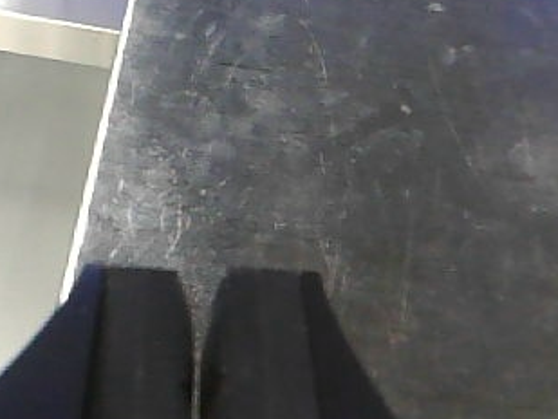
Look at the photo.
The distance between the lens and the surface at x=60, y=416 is 8.4 centimeters.
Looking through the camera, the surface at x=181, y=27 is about 27.1 centimeters away.
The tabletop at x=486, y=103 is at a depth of 27.5 centimeters.
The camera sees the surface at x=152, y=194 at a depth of 24.5 centimeters.
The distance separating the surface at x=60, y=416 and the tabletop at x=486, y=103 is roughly 21.3 centimeters.
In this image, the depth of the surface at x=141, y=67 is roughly 26.2 centimeters.
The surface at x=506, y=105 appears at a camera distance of 27.5 centimeters.
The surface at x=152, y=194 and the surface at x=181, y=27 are 5.8 centimeters apart.
